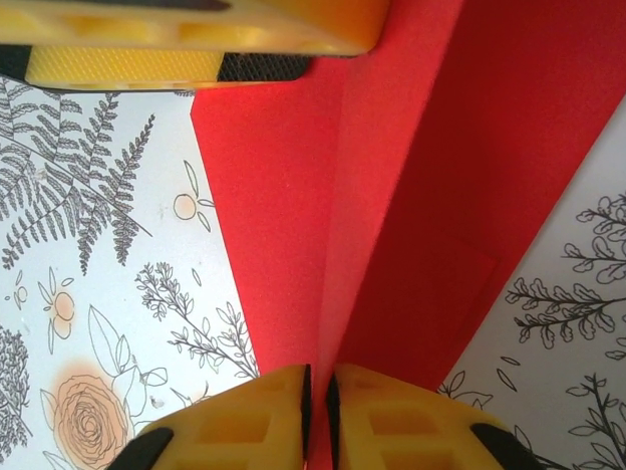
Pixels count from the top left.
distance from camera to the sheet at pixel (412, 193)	86 millimeters
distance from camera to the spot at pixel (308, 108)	101 millimeters
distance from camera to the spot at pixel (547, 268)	82 millimeters
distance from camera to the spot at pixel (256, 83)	101 millimeters
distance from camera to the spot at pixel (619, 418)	79 millimeters
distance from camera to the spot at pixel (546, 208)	81 millimeters
